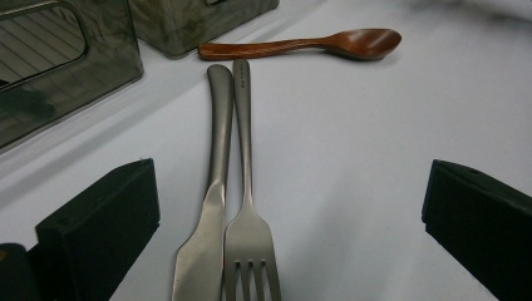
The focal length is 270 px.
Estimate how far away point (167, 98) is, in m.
0.186
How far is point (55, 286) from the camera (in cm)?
5.1
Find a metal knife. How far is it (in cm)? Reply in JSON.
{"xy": [200, 253], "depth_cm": 12.5}
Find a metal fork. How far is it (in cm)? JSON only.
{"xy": [250, 253], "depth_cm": 12.7}
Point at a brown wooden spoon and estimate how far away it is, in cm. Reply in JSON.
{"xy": [368, 43], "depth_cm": 23.9}
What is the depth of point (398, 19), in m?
0.317
